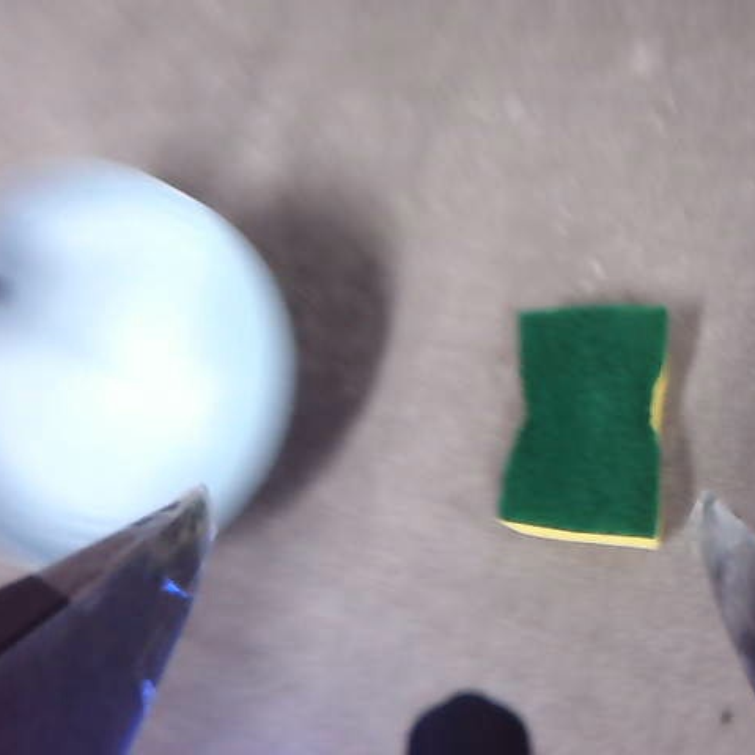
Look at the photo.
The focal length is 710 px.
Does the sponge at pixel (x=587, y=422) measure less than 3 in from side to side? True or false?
True.
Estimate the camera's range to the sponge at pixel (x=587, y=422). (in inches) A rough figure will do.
12
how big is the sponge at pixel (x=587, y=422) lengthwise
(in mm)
102
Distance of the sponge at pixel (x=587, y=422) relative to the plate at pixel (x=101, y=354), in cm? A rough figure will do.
28
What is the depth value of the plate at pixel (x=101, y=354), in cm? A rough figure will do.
40
